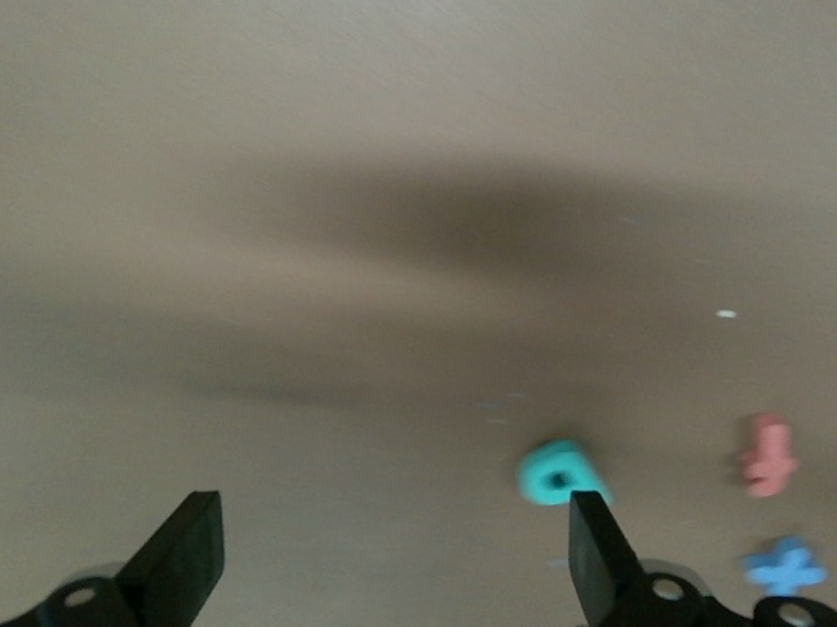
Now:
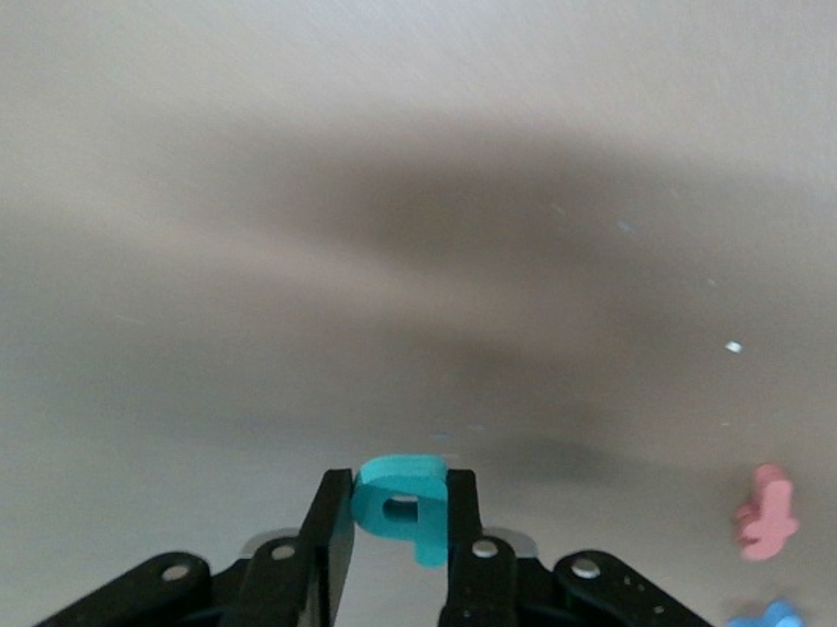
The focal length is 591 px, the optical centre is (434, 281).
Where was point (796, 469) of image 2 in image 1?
[791, 416]
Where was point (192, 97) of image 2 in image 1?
[279, 140]
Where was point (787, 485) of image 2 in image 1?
[786, 428]
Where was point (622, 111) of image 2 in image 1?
[618, 127]
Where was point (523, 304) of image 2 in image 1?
[549, 288]
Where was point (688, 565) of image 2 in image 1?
[706, 507]
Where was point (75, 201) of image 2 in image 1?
[187, 227]
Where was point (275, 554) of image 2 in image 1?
on the gripper
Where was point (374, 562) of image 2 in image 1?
[436, 518]
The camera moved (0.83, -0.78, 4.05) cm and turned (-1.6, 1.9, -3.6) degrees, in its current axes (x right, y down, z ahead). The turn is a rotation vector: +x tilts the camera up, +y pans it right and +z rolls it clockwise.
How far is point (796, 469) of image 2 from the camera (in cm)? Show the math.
Match in image 1: (791, 416)
Lens distortion: small
Without the rotation = (791, 416) rotated by (1.6, -1.9, 3.6) degrees = (754, 417)
Disparity in y = 417 − 469 = -52 px
Pixels from centre = 417 − 281 = 136 px
Depth = (focal length × move down − pixels from centre × move ahead) / disparity = (591 × (-0.78) − 136 × 4.05) / (-52) = (-460.98 − 550.8) / (-52) = -1011.78 / (-52) = 19.5 cm
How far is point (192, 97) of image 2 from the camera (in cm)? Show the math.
Match in image 1: (279, 140)
Lens distortion: small
Without the rotation = (279, 140) rotated by (1.6, -1.9, 3.6) degrees = (267, 111)
Disparity in x = 267 − 192 = 75 px
Pixels from centre = 267 − 434 = -167 px
Depth = (focal length × move right − pixels from centre × move ahead) / disparity = (591 × 0.83 − (-167) × 4.05) / 75 = (490.53 − (-676.35)) / 75 = 1166.88 / 75 = 15.6 cm
